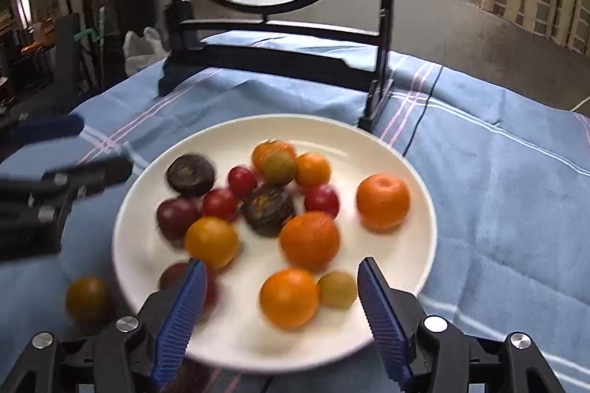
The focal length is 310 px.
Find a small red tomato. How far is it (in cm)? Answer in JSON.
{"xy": [324, 200], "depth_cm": 24.0}
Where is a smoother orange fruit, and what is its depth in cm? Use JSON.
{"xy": [287, 295], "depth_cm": 17.3}
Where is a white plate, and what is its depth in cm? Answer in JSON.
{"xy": [235, 338], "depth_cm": 18.1}
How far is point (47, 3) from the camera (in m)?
1.57
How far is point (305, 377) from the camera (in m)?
0.17
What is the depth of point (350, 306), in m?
0.19
